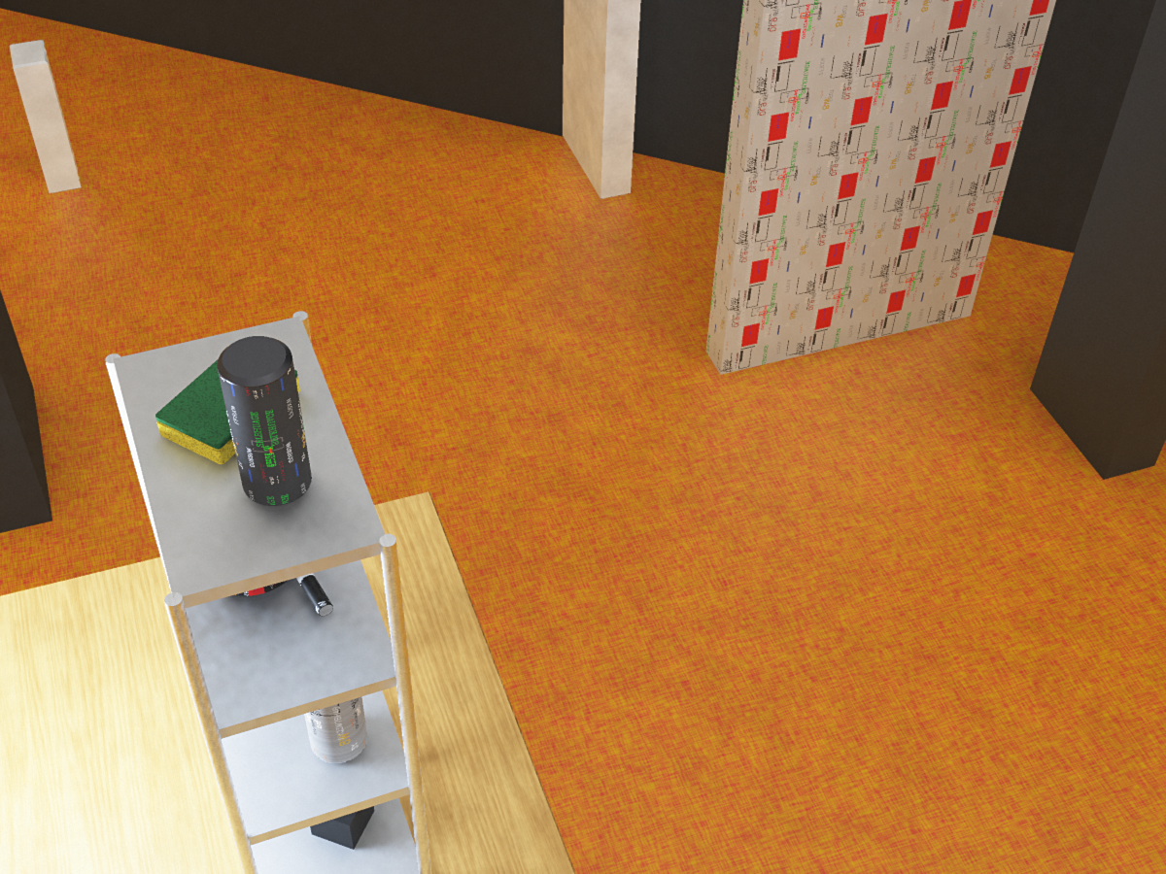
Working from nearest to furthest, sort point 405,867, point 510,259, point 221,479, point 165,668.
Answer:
1. point 221,479
2. point 405,867
3. point 165,668
4. point 510,259

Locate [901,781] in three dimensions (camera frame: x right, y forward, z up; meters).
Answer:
(0.488, 2.284, -0.528)

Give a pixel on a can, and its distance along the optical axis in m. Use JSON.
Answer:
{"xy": [265, 420], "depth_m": 1.071}

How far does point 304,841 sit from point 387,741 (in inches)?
7.76

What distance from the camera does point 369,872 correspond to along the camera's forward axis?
1490 mm

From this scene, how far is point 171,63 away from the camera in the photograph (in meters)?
3.657

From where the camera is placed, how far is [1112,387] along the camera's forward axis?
2.642m

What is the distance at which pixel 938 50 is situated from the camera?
252.8 cm

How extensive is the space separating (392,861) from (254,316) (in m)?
1.718

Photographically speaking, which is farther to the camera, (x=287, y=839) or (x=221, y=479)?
(x=287, y=839)

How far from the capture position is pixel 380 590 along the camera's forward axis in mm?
1758

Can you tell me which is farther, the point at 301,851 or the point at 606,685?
the point at 606,685

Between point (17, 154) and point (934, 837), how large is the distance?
2.476 meters

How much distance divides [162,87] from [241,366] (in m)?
2.756

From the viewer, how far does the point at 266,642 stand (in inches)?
49.72

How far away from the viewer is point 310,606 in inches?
50.81

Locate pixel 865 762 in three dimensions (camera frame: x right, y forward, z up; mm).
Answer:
(437, 2306, -505)

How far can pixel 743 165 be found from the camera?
2.562 meters
